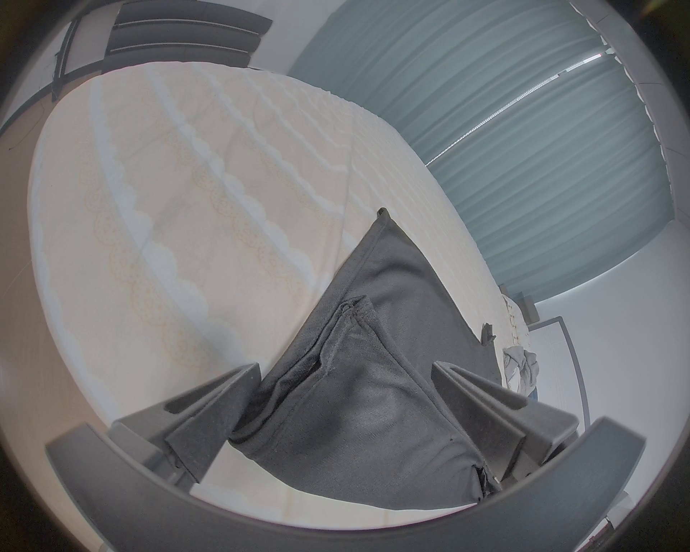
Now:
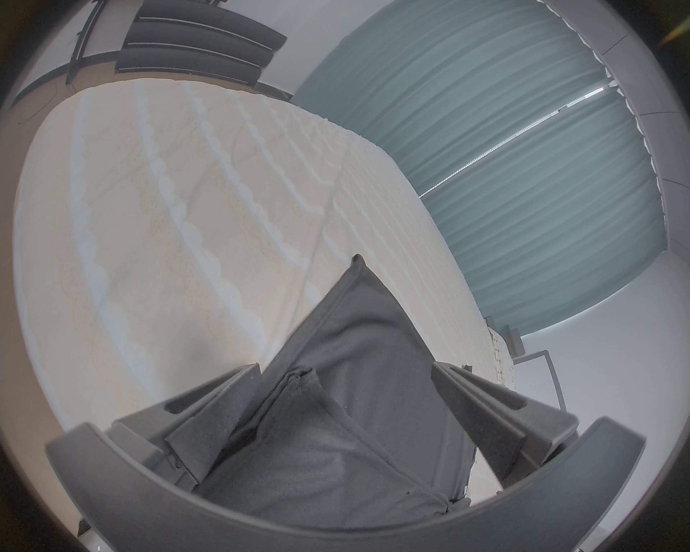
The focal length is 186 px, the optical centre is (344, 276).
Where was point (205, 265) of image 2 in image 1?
[250, 208]
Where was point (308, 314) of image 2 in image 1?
[348, 257]
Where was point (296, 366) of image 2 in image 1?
[347, 299]
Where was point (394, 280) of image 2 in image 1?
[415, 235]
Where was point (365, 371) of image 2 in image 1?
[404, 312]
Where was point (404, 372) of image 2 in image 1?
[435, 318]
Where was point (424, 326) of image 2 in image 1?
[447, 281]
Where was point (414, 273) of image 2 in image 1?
[432, 232]
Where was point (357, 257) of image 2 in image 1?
[382, 210]
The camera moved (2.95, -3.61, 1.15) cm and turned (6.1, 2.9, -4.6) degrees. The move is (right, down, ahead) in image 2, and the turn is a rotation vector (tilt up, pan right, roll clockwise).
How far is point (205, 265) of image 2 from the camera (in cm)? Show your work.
Same point in image 1: (250, 208)
Lens distortion: too large to triangulate
Depth: about 12.2 cm
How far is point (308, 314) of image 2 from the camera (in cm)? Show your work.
Same point in image 1: (348, 257)
Lens distortion: small
With the camera's turn undone = (348, 257) rotated by (-6.1, -2.9, 4.6) degrees = (339, 277)
Parallax in y = 277 - 314 = -37 px
Pixels from centre = 277 - 276 = 1 px
Depth = (focal length * move down - pixels from centre * move ahead) / parallax = (186 * (-3.61) - 1 * 1.15) / (-37) = (-671.46 - 1.15) / (-37) = -672.61 / (-37) = 18.2 cm
